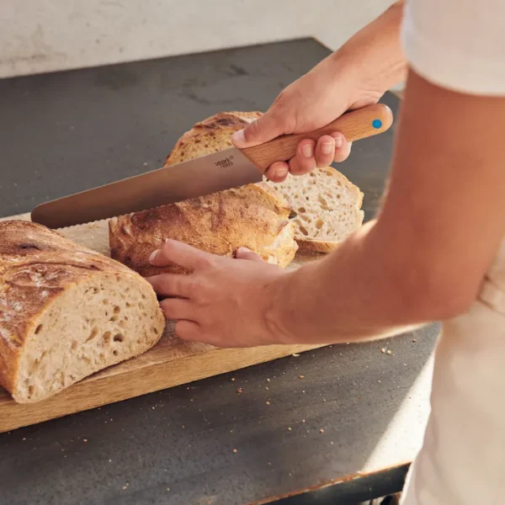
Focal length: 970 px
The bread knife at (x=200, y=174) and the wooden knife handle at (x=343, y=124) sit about 0.128m from each other.
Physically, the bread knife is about 0.315m in length.
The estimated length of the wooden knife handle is 0.127m.
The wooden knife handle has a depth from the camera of 0.815m.
